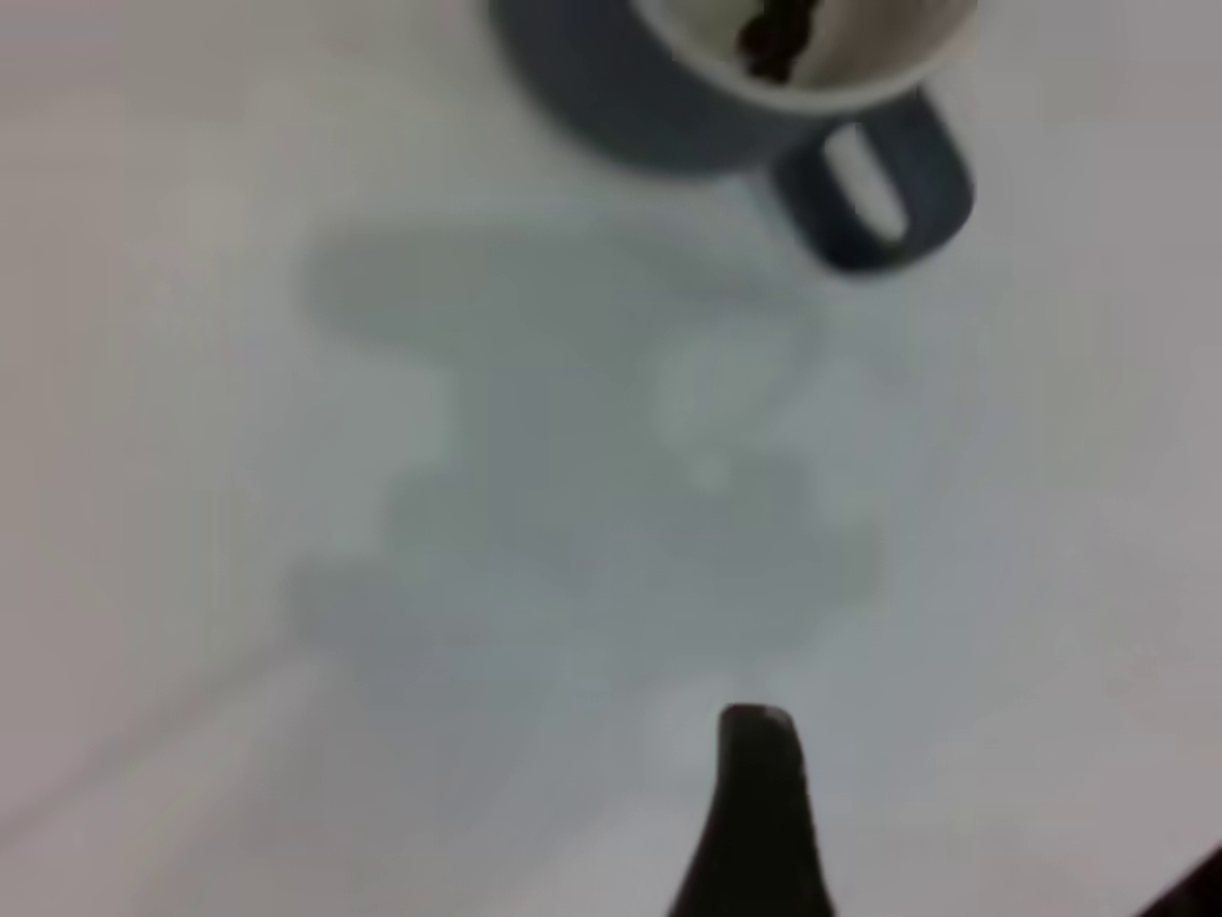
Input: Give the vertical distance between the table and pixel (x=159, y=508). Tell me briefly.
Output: Its height is 0.0 inches.
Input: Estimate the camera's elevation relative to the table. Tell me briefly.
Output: It's 11.4 inches up.
